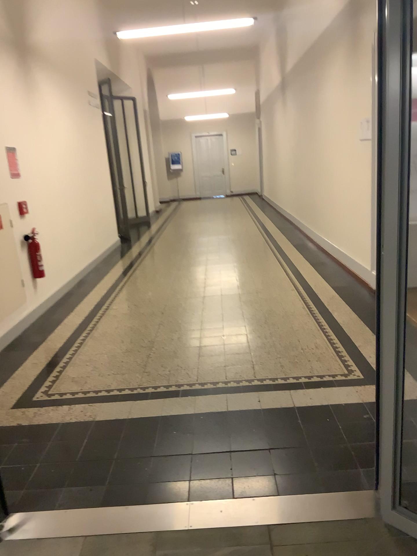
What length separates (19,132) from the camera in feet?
15.4

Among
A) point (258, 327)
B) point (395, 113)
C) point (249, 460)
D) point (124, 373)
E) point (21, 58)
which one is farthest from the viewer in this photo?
point (21, 58)

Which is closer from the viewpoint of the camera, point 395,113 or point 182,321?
point 395,113

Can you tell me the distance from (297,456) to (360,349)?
1.40m

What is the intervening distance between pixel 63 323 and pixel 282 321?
2172mm

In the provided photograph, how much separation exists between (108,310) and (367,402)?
9.62 feet

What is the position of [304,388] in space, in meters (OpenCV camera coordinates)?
(0.62, 0.75, 2.97)

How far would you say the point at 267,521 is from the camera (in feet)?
6.26

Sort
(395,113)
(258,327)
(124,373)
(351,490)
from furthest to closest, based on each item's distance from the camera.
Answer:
(258,327)
(124,373)
(351,490)
(395,113)

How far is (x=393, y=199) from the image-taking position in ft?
5.18

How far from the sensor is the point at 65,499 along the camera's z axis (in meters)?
2.14

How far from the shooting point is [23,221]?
4684 millimetres

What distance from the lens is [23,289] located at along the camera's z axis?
461cm

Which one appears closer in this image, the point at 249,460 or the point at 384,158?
the point at 384,158

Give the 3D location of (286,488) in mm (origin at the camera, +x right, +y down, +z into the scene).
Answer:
(356, 975, 2078)

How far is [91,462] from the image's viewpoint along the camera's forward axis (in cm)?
239

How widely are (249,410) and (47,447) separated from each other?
1.17 m

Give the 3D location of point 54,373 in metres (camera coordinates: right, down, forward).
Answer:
(-1.16, 0.77, 3.48)

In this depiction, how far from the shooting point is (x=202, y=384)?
10.3 feet

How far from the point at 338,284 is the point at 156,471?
329 cm

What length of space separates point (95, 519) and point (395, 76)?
2063 mm

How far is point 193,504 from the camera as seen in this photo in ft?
6.61

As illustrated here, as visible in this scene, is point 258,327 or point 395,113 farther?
point 258,327
